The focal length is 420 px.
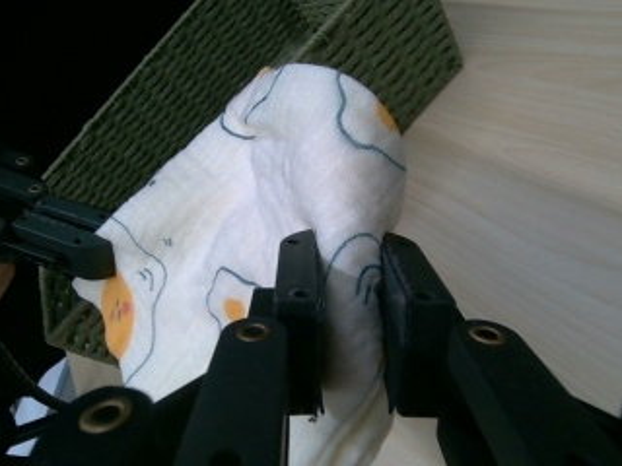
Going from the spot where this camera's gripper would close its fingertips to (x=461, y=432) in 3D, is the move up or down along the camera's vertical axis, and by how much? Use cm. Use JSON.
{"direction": "down", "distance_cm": 2.4}

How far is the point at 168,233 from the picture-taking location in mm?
173

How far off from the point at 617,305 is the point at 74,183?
502 millimetres

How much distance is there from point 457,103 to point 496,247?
13.8cm

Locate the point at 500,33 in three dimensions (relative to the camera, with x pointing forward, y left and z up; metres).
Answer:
(0.359, -0.161, 0.169)

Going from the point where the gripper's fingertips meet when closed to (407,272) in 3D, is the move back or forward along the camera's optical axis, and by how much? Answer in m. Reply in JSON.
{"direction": "back", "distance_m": 0.030}

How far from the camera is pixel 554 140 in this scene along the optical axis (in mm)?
286

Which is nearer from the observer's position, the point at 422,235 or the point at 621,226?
the point at 621,226

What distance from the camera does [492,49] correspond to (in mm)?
355

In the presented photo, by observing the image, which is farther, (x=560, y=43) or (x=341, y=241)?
(x=560, y=43)

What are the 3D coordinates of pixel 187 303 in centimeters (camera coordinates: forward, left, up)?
(16.0, 4.7, -2.7)

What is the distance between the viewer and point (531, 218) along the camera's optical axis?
269 mm

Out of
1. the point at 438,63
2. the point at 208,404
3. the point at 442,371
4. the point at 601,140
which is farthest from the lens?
the point at 438,63

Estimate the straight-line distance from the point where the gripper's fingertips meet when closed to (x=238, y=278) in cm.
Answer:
4.1

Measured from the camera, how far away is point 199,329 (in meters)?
0.152

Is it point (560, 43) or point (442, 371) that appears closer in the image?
point (442, 371)

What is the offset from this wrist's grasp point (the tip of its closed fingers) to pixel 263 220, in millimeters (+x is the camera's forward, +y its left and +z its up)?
(27, 22, 11)

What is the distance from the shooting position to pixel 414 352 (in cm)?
7.4

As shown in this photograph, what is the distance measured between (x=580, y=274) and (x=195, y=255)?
0.211 meters

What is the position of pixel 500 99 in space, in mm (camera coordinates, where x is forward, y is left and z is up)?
(327, -146, 103)

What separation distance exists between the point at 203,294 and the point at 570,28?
0.340 m

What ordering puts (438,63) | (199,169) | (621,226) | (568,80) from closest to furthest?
1. (199,169)
2. (621,226)
3. (568,80)
4. (438,63)

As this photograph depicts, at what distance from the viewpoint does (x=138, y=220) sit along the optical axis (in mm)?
180

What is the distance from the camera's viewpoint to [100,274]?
0.192 m

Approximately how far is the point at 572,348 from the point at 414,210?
13.8cm

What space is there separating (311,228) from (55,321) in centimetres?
29.0

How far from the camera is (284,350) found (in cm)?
6.4
